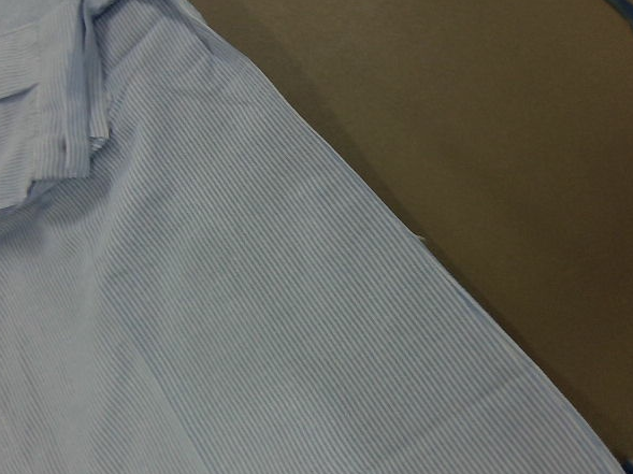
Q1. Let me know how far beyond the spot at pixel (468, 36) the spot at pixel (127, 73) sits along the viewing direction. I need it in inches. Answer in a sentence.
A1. The spot at pixel (127, 73) is more remote from the camera than the spot at pixel (468, 36) by 2.0 in.

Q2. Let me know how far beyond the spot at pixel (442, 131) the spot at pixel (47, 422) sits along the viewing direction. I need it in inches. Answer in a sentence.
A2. The spot at pixel (47, 422) is more remote from the camera than the spot at pixel (442, 131) by 1.5 in.

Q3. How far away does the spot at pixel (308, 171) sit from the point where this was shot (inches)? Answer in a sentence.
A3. The z-distance from the camera to the spot at pixel (308, 171) is 10.3 in.

